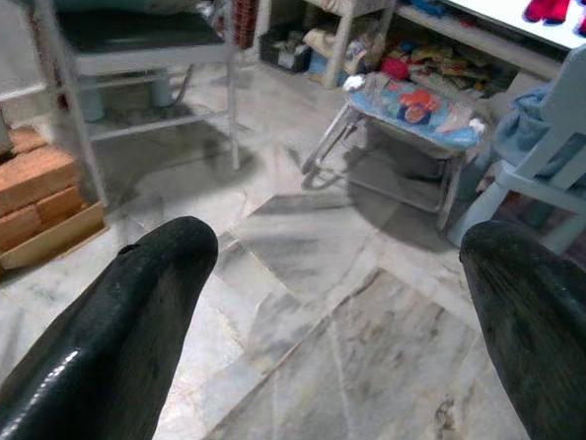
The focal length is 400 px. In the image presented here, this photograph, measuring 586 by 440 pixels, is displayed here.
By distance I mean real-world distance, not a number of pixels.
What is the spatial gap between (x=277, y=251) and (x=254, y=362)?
0.306 meters

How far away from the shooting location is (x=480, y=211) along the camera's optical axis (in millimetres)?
1109

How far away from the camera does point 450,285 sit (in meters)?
1.078

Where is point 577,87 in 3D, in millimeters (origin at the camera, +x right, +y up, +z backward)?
(591, 275, -813)

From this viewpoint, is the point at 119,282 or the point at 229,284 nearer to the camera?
the point at 119,282

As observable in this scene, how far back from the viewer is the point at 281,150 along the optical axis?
4.473ft

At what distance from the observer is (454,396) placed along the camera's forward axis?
866mm

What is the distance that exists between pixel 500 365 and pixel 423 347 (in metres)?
0.929

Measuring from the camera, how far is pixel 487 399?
2.867 ft

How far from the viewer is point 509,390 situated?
81 mm

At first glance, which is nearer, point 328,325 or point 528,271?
point 528,271

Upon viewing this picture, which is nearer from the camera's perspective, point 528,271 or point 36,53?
point 528,271

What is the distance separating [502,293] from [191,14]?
114.7cm

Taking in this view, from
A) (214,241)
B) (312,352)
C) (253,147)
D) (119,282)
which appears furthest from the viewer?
(253,147)

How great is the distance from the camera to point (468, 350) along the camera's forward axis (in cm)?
94.8

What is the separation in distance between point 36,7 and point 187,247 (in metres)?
0.994

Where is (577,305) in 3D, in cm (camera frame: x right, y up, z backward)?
(4.5, -1.4, -6.2)

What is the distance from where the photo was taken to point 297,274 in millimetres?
1015

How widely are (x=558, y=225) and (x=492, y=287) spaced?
1225 millimetres

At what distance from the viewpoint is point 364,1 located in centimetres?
156.0

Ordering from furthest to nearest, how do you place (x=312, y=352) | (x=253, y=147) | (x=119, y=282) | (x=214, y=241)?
(x=253, y=147) → (x=312, y=352) → (x=214, y=241) → (x=119, y=282)

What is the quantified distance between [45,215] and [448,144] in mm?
947

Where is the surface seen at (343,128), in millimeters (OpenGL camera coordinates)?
(189, 339, -1485)
